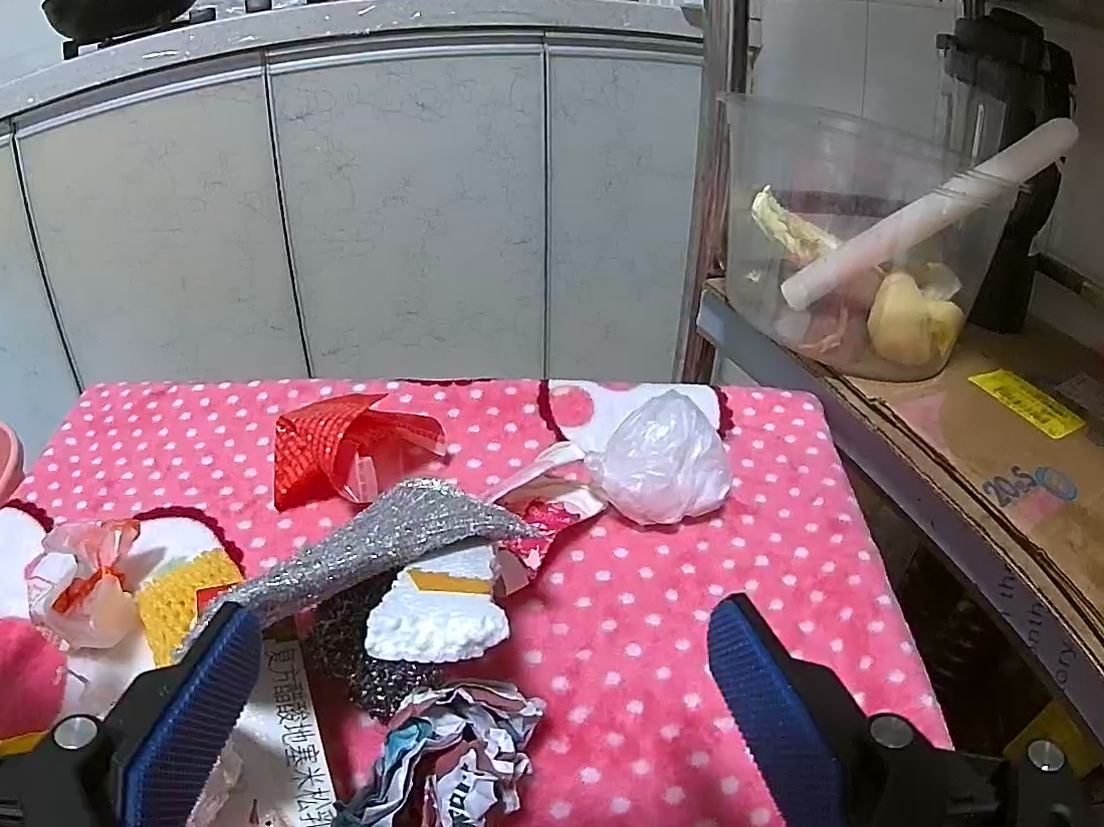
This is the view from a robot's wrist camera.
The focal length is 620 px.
Question: Any idea how wide the white plastic bag located at 663,463 is (metres)?
Answer: ~0.060 m

Question: i need the depth for the white plastic bag located at 663,463
I need it in metres.
Answer: ~0.277 m

